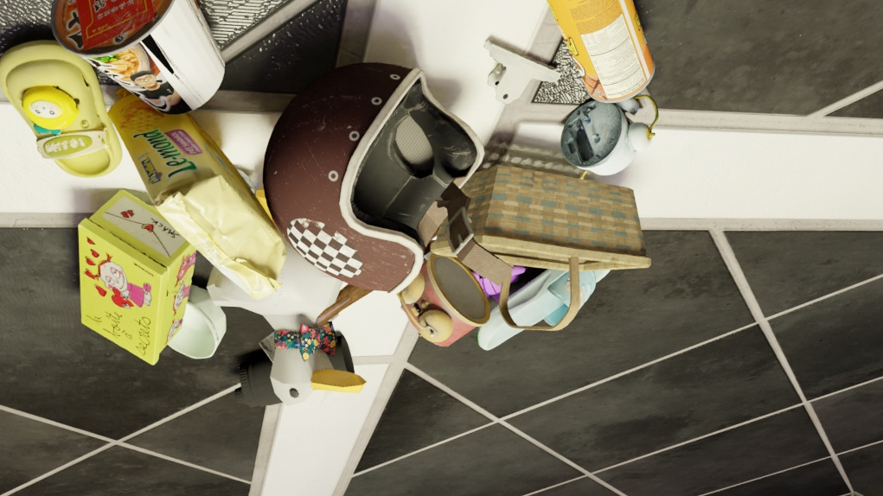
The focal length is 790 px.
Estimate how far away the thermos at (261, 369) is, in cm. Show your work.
Edge pixels: (235, 390), (353, 366)
Actual span across the view ≈ 20.0 cm
Span in the image = √((353 − 235)² + (390 − 366)²) = 120 px
Depth = focal length × actual span / span in the image = 790 × 20.0 / 120 = 131.7 cm
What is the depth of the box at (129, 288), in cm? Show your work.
Edge pixels: (138, 196), (139, 358)
Actual span across the view ≈ 20.6 cm
Span in the image = √((139 − 138)² + (358 − 196)²) = 162 px
Depth = focal length × actual span / span in the image = 790 × 20.6 / 162 = 100.5 cm
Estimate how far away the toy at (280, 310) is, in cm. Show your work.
Edge pixels: (201, 292), (368, 292)
Actual span across the view ≈ 20.5 cm
Span in the image = 368 − 201 = 167 px
Depth = focal length × actual span / span in the image = 790 × 20.5 / 167 = 97.0 cm
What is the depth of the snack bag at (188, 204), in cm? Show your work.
Edge pixels: (119, 90), (277, 290)
Actual span across the view ≈ 25.7 cm
Span in the image = √((277 − 119)² + (290 − 90)²) = 255 px
Depth = focal length × actual span / span in the image = 790 × 25.7 / 255 = 79.6 cm
